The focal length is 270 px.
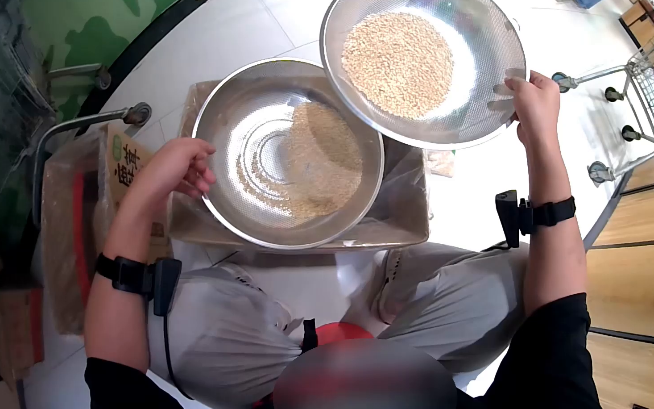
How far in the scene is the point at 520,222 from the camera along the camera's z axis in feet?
0.882

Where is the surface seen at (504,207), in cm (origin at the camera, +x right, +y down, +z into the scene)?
(21.1, 0.2, 27.6)

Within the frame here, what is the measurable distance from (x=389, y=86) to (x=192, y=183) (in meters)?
0.320

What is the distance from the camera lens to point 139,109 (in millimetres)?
790

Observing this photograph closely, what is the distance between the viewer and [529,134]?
0.245 metres

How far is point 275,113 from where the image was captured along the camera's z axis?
0.570 m

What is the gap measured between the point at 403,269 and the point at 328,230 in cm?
27.9

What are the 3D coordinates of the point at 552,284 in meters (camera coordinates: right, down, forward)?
(0.262, 0.093, 0.228)

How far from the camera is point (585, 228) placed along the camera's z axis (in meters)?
0.811

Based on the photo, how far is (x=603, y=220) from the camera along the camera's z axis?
757 mm

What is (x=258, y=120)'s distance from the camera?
54.7 centimetres

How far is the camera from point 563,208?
221 millimetres

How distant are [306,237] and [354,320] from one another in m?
0.393

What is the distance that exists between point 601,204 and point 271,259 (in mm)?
1551

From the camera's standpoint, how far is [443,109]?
1.180 ft

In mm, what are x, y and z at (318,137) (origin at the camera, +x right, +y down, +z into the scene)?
(-21, -148, 593)
